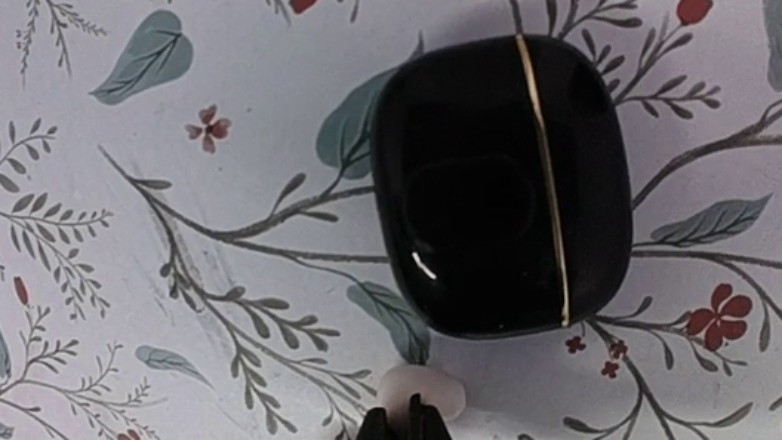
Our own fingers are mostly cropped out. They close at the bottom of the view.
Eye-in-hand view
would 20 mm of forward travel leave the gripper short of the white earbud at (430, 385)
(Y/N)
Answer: N.
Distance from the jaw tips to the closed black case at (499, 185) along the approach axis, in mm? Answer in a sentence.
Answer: The remaining forward travel before the fingers are even with the closed black case at (499, 185) is 7 mm.
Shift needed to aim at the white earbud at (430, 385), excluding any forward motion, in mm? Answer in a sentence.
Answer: In the wrist camera view, aligning the jaws with the white earbud at (430, 385) takes a move of 6 mm to the right and 1 mm up.
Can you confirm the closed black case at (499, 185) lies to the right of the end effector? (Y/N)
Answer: Y.
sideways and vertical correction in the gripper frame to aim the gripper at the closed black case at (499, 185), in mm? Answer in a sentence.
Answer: The sideways and vertical offset from the gripper's axis to the closed black case at (499, 185) is 15 mm to the right and 51 mm up.
